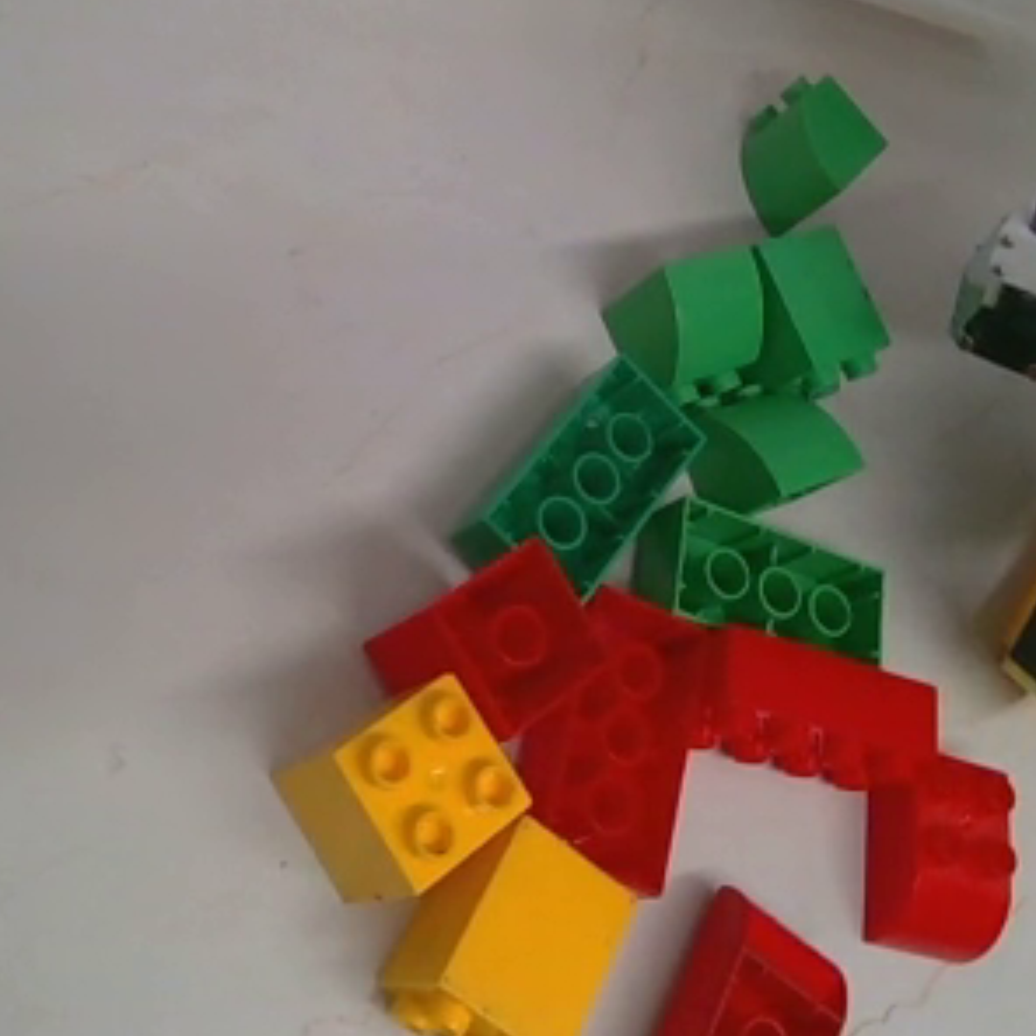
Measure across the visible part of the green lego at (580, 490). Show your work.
Real size ≈ 3.1 cm
Edges: (534, 449), (631, 535)
Apparent size = √((631 - 534)² + (535 - 449)²) = 130 px
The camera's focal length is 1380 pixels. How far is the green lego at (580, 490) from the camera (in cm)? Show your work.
Distance from the camera = focal length · real size / apparent size = 1380 · 3.1 / 130 = 32.9 cm
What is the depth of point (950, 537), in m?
0.406
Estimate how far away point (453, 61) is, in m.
0.387
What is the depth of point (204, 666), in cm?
29.5
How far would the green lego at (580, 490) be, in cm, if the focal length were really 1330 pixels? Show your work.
Distance from the camera = focal length · real size / apparent size = 1330 · 3.1 / 130 = 31.7 cm
